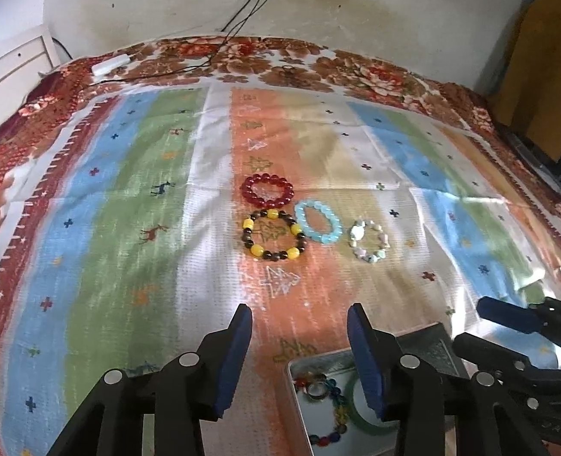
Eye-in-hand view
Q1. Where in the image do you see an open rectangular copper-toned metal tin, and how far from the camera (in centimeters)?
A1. I can't spot any open rectangular copper-toned metal tin.

